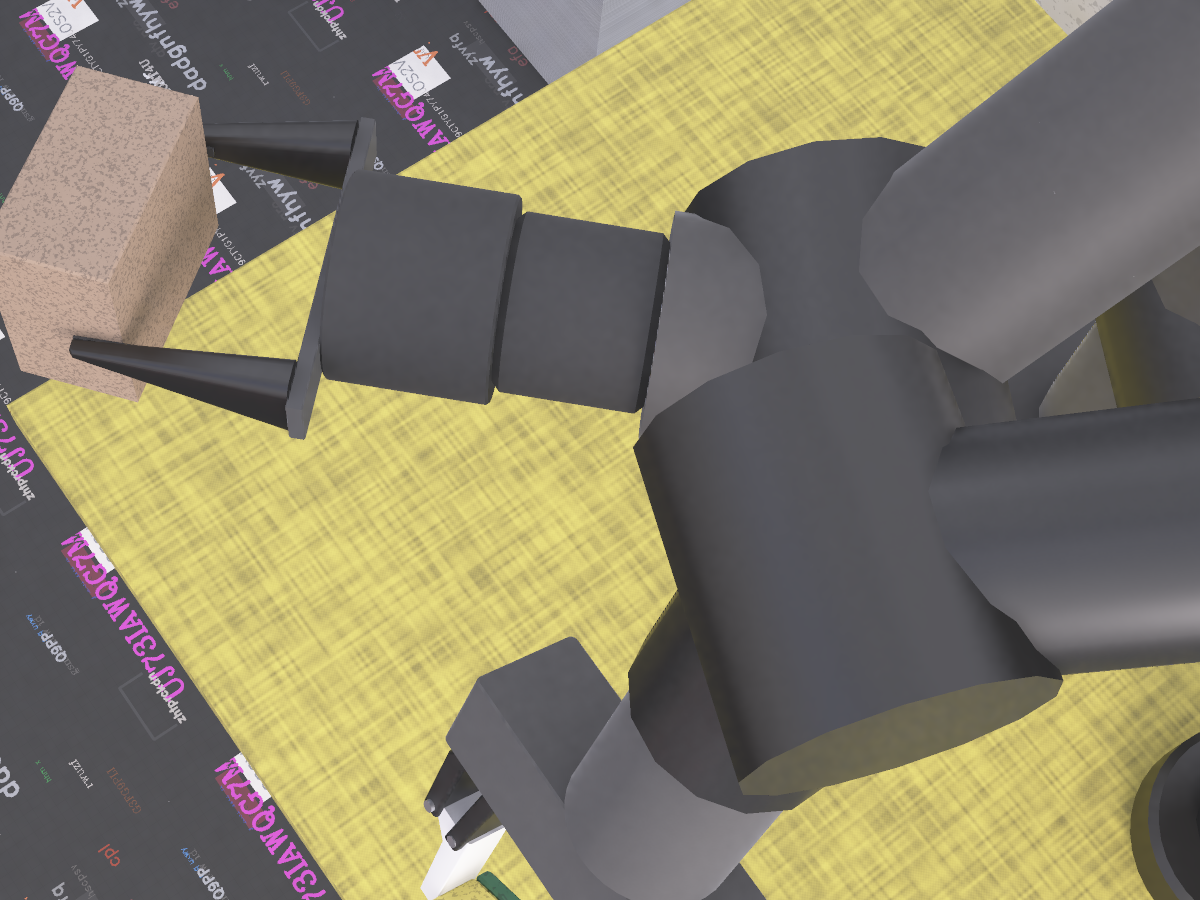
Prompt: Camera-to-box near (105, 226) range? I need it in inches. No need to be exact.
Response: roughly 26 in

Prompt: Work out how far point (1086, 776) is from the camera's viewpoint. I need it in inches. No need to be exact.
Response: roughly 39 in

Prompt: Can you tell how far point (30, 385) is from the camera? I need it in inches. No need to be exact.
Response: roughly 79 in

